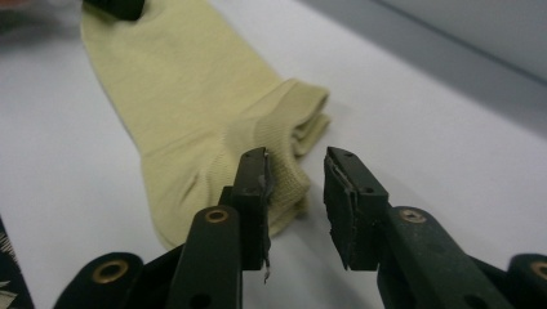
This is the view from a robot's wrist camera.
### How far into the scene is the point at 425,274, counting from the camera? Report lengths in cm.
The point at 425,274 sits about 5.0 cm away.

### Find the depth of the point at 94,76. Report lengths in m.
0.174 m.

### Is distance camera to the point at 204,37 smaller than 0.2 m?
yes

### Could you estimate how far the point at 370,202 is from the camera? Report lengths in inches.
2.7 in or so.

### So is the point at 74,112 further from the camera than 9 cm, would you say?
yes

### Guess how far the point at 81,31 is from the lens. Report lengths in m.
The point at 81,31 sits about 0.181 m away.

